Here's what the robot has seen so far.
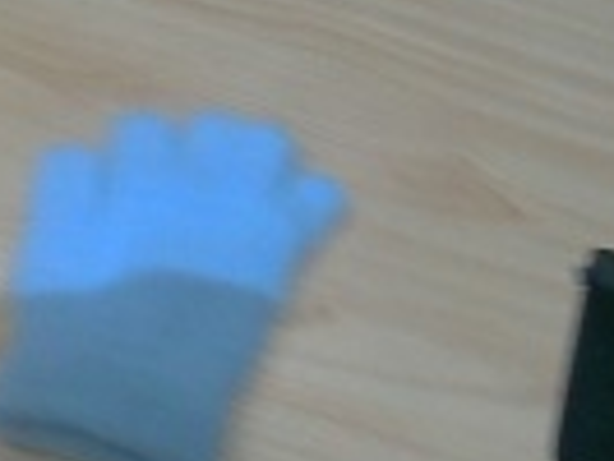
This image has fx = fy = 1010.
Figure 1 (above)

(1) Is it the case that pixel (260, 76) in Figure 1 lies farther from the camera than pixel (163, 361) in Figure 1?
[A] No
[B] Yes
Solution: B
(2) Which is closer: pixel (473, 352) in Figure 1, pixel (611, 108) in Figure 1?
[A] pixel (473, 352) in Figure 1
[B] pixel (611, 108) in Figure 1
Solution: A
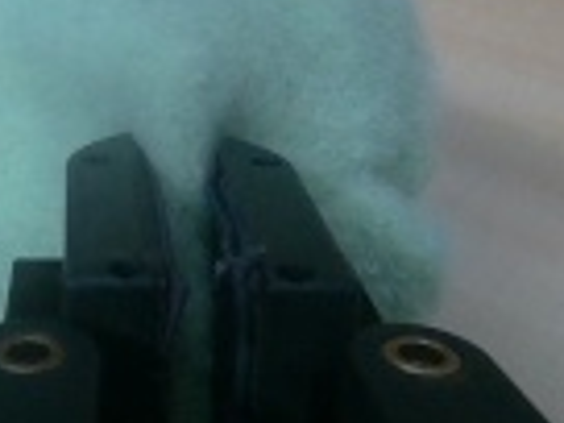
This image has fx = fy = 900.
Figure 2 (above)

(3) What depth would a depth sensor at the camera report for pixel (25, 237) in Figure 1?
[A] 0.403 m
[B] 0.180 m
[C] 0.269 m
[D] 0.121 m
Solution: C
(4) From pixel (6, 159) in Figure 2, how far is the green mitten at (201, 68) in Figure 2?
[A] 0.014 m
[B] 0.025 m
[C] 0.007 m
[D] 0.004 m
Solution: B
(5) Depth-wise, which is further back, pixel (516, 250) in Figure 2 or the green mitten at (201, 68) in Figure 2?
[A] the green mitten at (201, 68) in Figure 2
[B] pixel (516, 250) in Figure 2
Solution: B
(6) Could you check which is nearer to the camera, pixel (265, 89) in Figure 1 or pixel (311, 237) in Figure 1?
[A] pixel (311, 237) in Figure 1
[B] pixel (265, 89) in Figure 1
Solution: A
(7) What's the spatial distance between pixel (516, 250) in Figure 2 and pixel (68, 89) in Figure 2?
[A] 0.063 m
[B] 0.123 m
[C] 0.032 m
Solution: B
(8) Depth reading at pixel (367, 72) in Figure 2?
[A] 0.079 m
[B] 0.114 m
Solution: B
